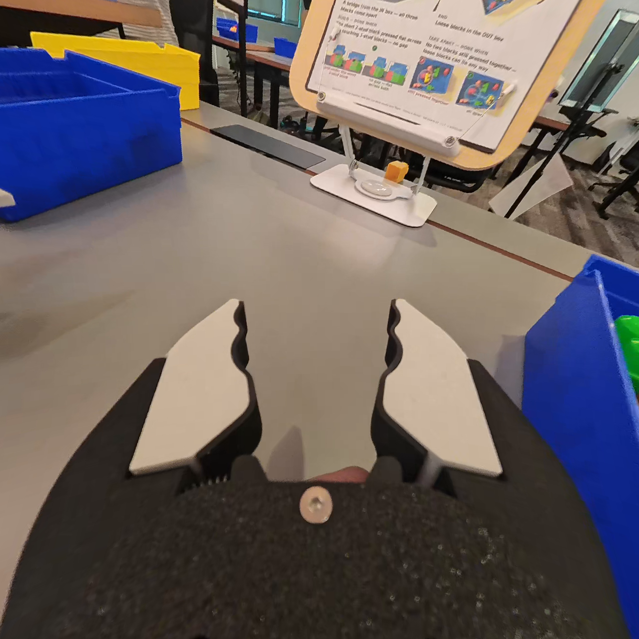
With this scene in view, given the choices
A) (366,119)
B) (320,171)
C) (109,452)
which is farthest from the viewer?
(320,171)

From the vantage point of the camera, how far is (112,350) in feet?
0.705

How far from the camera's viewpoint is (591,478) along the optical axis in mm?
139

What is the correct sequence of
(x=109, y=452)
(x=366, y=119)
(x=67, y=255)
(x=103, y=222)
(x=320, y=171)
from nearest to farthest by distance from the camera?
(x=109, y=452)
(x=67, y=255)
(x=103, y=222)
(x=366, y=119)
(x=320, y=171)

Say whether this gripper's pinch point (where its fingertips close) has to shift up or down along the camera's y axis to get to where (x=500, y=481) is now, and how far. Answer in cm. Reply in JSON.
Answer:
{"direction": "down", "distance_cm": 4.4}

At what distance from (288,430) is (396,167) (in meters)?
0.575

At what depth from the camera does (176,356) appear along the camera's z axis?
0.291ft

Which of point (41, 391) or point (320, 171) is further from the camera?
point (320, 171)

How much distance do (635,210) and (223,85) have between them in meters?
5.943

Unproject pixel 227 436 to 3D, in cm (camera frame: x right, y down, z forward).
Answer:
(-2.2, 2.8, 6.5)

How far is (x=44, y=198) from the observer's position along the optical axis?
1.005ft

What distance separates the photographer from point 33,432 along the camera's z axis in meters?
0.169

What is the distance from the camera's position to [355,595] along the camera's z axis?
39mm

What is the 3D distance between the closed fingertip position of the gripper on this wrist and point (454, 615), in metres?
0.119

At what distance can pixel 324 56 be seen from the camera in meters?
0.386

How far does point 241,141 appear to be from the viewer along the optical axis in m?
0.586

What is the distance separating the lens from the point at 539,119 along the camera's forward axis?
148.1 centimetres

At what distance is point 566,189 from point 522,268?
4740 millimetres

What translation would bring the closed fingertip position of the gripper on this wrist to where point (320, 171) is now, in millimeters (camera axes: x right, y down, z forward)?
(2, -297, 410)

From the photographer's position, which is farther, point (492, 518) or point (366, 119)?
point (366, 119)

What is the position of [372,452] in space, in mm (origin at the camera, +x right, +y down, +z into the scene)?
(39, 98, 198)

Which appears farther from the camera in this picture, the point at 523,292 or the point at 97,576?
the point at 523,292

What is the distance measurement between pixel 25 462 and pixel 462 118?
0.532 meters

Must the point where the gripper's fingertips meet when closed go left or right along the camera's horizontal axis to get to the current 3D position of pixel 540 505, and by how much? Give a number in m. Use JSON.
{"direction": "right", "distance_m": 0.044}

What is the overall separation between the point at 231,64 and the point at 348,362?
15.856ft

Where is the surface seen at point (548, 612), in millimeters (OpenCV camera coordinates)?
(33, 42, 38)

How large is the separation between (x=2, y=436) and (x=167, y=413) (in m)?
0.188
